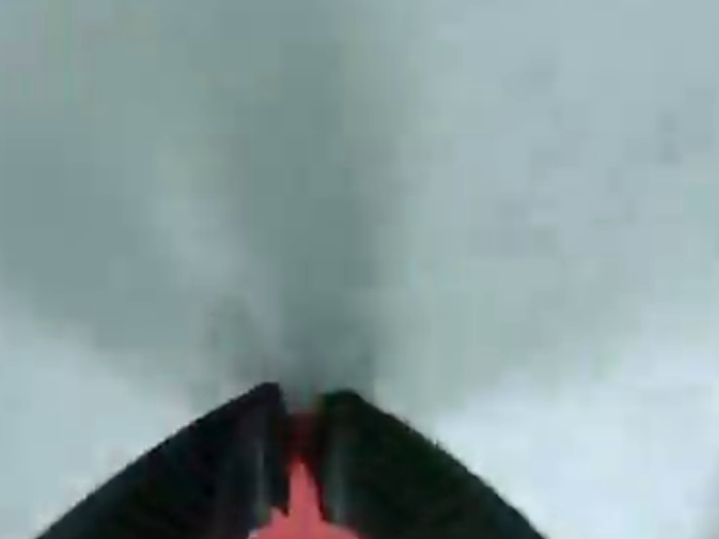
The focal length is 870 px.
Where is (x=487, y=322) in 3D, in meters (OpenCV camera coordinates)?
(0.017, 0.007, 0.116)

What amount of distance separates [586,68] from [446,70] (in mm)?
16

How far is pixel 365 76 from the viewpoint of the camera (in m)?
0.101

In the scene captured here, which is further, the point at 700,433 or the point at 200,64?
the point at 700,433

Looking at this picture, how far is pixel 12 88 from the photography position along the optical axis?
0.104 m

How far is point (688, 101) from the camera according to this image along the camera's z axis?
4.00 inches

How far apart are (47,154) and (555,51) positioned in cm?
6.2

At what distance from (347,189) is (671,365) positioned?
4.9 centimetres

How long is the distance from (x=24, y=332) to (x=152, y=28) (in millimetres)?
47

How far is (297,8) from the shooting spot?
0.098m

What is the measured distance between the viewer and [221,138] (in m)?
0.106

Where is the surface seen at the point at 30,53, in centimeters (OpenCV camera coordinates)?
(-3.8, -2.5, 10.2)

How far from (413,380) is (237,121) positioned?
4.3 centimetres

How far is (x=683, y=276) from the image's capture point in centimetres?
11.1

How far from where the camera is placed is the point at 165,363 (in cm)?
12.1

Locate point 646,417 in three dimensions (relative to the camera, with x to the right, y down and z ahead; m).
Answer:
(0.039, 0.020, 0.121)

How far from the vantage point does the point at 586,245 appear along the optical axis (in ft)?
0.361

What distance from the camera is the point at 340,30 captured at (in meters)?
0.099

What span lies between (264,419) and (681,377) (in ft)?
0.183

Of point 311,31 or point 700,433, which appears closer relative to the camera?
point 311,31
